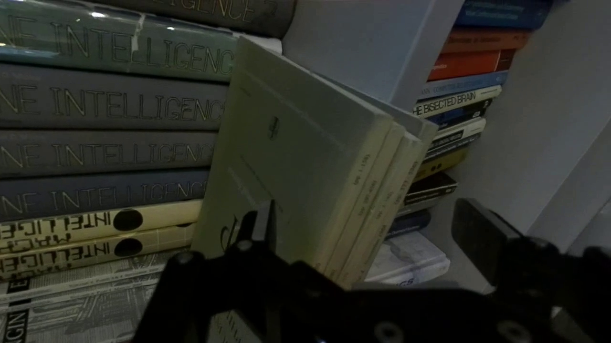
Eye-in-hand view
> Say which is more distant from the camera: the point at (44,17) or the point at (40,156).
The point at (40,156)
> Say which is more distant from the camera: the small dark emblem at pixel (273,128) or the point at (177,204).
The point at (177,204)
> Say which is more distant from the camera: the point at (58,314) or the point at (199,40).
The point at (58,314)
